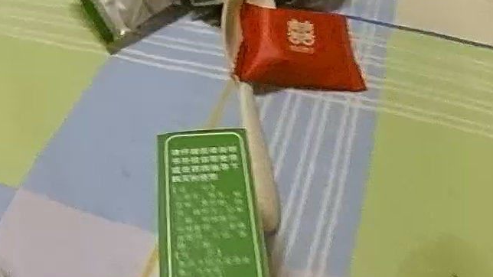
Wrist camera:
- wondering how long the red sachet near (x=298, y=49) is
[a] 60 millimetres
[b] 100 millimetres
[c] 168 millimetres
- a
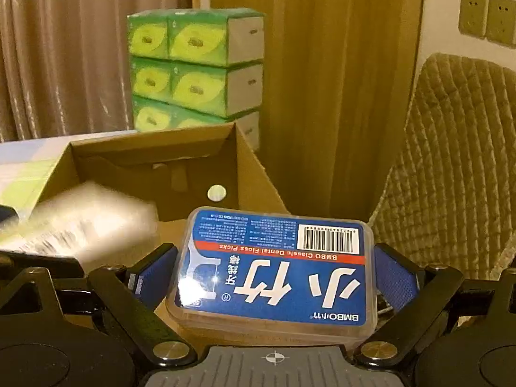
- wondering how long the blue label near (x=274, y=268) is
[a] 66 millimetres
[b] 33 millimetres
- a
